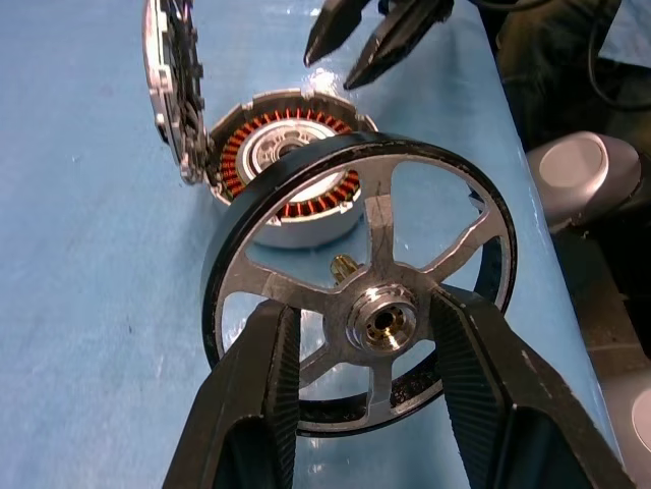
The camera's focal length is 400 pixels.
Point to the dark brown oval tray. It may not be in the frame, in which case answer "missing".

missing

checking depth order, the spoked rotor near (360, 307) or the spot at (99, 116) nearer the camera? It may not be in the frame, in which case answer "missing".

the spoked rotor near (360, 307)

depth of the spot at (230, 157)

20.7 centimetres

